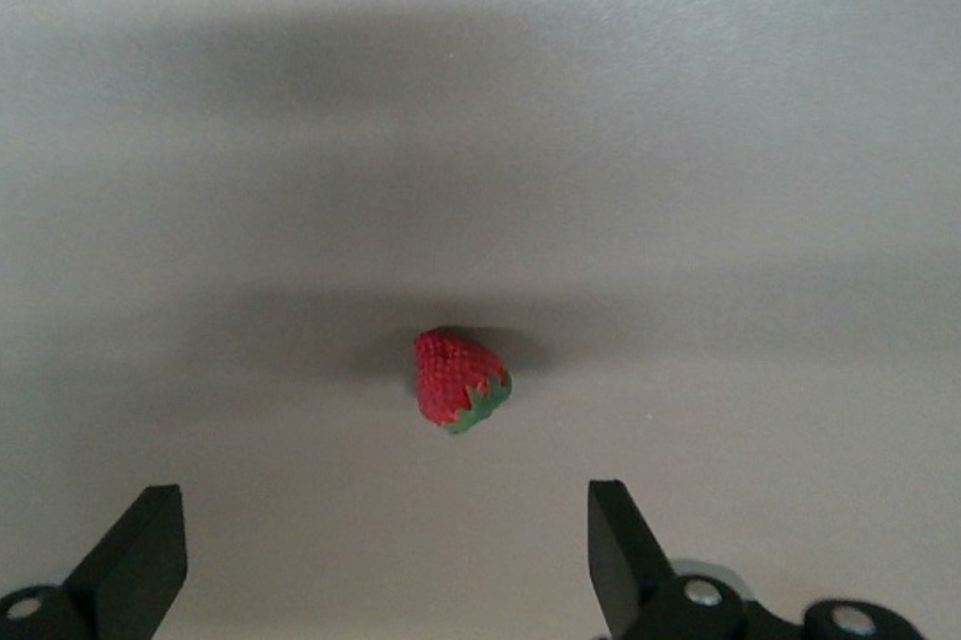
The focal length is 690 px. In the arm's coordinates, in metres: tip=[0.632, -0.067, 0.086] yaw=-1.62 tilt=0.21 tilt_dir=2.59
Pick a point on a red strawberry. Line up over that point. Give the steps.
Red strawberry: pixel (460, 379)
Where the gripper would land: (426, 329)
Error right in the picture ≈ 0.014 m
Error up in the picture ≈ -0.014 m
Picture right, in the arm's axes = (cos(yaw), sin(yaw)) = (cos(-1.62), sin(-1.62)) = (-0.049, -0.999)
Picture up, in the arm's axes = (-sin(yaw), cos(yaw)) = (0.999, -0.049)
Move = error right × picture right + error up × picture up = 0.014 × (-0.049, -0.999) + (-0.014) × (0.999, -0.049) = (-0.015, -0.013) m
New position = tip + move = (0.632, -0.067) + (-0.015, -0.013) = (0.617, -0.080) m
Distance to move = √((-0.015)² + (-0.013)²) = 0.01985 m
Lined up before moving (within 0.02 m)? 0.01985 < 0.02, so yes
